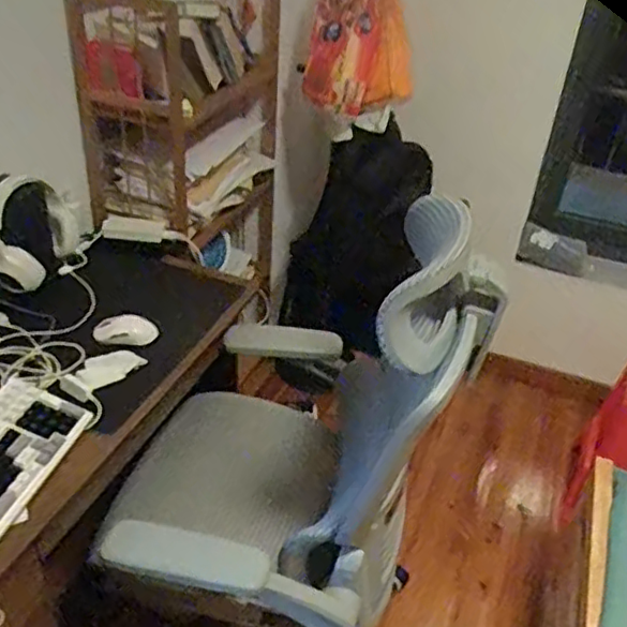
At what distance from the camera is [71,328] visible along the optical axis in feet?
4.295

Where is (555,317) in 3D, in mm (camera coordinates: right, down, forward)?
(786, 14, 2178)

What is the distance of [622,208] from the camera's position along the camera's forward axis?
6.737 feet

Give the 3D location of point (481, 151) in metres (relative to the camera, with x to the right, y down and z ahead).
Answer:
(0.492, -0.473, 1.962)

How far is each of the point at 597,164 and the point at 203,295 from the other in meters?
1.315

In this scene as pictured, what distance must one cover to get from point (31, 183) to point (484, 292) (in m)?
0.835

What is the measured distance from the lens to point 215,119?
157.6 centimetres

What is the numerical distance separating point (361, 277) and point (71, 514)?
1.097 m

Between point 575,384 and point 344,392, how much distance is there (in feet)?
3.149

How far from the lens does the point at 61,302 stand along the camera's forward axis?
1.337m

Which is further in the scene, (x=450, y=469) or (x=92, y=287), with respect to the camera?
(x=450, y=469)

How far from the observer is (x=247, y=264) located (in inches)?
78.73

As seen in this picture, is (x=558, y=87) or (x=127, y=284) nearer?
(x=127, y=284)

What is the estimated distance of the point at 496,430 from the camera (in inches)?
81.48

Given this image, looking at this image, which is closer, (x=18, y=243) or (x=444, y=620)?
(x=18, y=243)

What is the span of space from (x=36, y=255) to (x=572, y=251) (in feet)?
5.149

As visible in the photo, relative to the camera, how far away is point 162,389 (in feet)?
3.847

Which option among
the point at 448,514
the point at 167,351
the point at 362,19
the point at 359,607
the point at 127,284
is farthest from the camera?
the point at 448,514

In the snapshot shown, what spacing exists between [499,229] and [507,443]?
2.139 ft

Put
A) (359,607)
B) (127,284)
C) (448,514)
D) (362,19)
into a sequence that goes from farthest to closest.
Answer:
(448,514)
(362,19)
(127,284)
(359,607)

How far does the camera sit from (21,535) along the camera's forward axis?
0.930 meters

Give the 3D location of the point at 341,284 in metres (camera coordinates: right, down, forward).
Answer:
(0.079, -0.082, 1.919)

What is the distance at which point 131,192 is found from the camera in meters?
1.501
